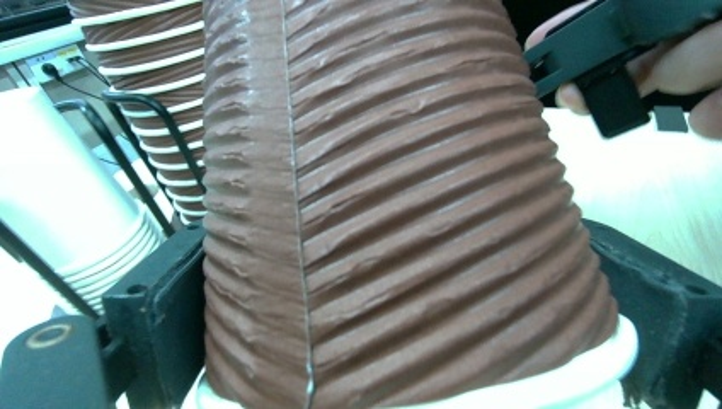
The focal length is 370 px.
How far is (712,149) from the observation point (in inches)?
11.49

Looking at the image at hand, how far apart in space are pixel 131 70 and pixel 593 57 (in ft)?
0.798

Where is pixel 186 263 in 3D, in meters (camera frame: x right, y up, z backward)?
(-0.035, -0.012, -0.073)

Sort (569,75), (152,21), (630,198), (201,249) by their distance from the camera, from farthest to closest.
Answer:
(630,198) > (152,21) > (569,75) > (201,249)

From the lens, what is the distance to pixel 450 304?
0.168 ft

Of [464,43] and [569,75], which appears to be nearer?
[464,43]

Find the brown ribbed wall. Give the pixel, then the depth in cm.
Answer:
(401, 212), 5.3 cm

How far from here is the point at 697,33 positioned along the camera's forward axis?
124 mm

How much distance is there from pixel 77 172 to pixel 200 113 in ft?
0.255

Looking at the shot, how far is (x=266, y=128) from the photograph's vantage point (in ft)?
0.196

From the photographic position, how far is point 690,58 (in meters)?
0.126

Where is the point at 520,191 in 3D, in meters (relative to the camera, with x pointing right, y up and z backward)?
(0.024, 0.002, -0.057)

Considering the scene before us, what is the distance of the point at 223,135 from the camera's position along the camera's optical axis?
65 millimetres

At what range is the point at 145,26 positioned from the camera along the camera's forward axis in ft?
0.699

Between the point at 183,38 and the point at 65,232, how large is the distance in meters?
0.132

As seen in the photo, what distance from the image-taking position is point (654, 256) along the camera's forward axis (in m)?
0.070

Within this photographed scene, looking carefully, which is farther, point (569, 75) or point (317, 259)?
point (569, 75)

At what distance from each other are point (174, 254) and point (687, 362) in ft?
0.308
